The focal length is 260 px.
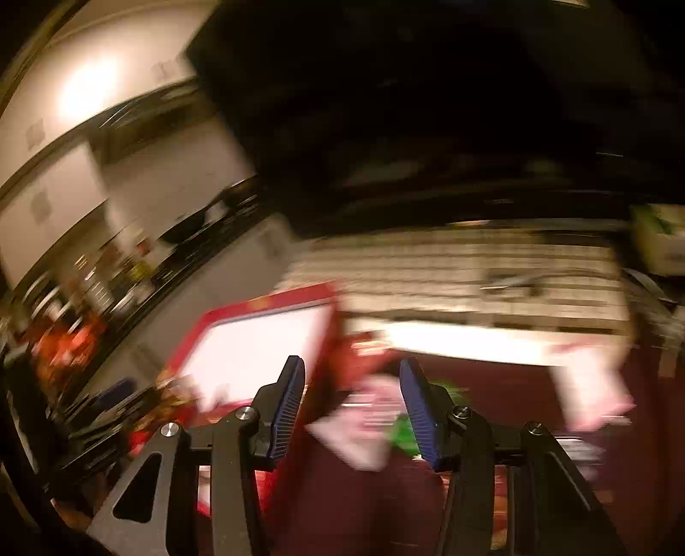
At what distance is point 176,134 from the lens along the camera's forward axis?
115.9 cm

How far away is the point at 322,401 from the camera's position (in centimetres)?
20.5

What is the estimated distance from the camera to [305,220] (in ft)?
1.371

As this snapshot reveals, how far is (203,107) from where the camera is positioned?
1.087 m

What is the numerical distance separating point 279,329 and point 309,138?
0.247 meters

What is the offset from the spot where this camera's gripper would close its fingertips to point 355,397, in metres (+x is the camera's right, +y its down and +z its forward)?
(0.004, 0.042, 0.066)

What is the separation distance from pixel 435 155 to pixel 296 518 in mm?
359

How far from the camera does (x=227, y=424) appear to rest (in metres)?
0.066

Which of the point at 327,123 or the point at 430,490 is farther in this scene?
the point at 327,123

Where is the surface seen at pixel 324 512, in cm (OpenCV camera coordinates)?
(-1.8, 15.3, 14.0)

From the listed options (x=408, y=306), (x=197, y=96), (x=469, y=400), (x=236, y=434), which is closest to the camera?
(x=236, y=434)

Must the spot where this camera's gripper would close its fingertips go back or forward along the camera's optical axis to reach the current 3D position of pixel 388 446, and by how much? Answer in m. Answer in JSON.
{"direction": "forward", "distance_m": 0.030}

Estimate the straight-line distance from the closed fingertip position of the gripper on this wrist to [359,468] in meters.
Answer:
0.092

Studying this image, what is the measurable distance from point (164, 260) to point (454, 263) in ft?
4.534

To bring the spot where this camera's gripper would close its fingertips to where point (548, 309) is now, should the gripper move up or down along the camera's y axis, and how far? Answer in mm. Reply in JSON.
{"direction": "up", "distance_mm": 24}

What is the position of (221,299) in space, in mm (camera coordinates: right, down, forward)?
(-529, 18, 1004)

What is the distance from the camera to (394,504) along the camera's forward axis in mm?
132

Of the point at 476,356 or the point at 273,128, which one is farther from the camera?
the point at 273,128

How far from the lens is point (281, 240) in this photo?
4.067ft

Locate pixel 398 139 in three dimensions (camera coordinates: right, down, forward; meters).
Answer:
(0.054, -0.173, 0.255)

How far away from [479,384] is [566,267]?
14.1 cm

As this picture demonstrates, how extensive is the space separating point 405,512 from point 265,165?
0.450m

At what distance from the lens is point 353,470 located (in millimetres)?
163

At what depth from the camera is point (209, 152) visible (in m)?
1.364

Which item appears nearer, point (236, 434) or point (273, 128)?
point (236, 434)

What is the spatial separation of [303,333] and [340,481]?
163 mm

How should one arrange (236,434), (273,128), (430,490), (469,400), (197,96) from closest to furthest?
(236,434) → (430,490) → (469,400) → (273,128) → (197,96)
